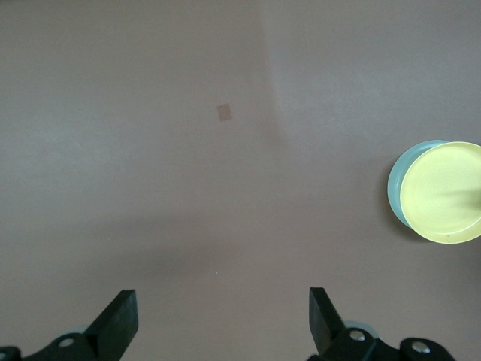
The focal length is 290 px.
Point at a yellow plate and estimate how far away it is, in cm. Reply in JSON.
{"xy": [441, 183], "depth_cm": 55.5}
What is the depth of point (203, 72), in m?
0.55
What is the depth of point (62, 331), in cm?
60.8
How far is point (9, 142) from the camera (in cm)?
57.0
